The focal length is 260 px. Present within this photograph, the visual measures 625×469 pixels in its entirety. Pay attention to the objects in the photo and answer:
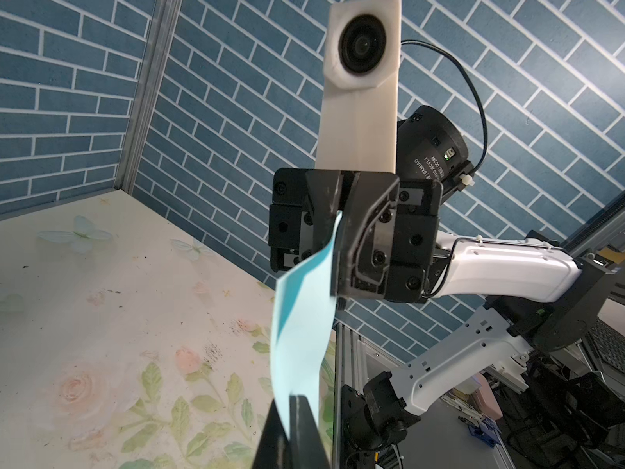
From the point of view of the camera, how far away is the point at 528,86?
544 mm

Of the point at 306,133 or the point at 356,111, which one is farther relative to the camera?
the point at 306,133

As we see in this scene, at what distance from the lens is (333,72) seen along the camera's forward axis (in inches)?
5.29

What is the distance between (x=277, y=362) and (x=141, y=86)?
2.420ft

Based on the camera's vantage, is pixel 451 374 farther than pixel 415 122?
Yes

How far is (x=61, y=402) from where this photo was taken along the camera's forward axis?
0.933 ft

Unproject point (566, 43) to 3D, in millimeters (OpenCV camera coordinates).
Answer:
(437, -309, 519)

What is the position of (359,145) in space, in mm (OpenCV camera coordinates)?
(24, -44, 147)

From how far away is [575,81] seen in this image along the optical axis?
1.758 ft

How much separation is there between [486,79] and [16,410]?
0.857 m

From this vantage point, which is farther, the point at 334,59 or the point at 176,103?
the point at 176,103

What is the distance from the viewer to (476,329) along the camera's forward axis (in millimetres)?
405

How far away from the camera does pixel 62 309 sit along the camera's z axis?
1.188ft

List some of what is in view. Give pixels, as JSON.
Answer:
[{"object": "sheet", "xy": [302, 324]}]

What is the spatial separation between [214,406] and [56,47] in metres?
0.594

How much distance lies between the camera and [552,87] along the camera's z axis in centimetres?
54.2

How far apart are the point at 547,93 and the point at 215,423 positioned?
79.3cm

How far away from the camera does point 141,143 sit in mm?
648
